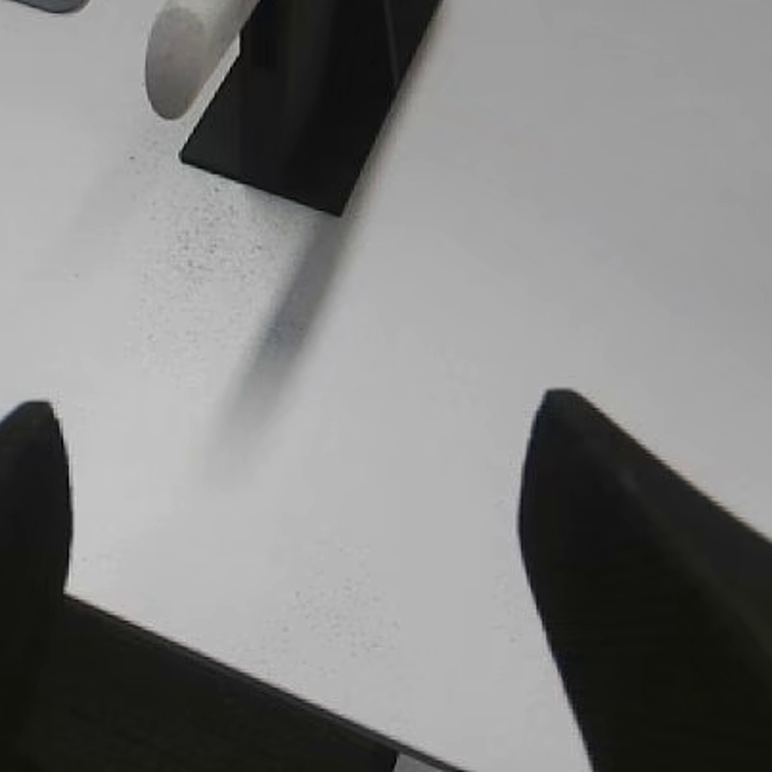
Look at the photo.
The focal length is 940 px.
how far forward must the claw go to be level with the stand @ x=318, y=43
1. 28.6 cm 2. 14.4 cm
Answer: 1
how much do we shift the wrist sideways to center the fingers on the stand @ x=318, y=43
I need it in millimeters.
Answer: 12 mm right
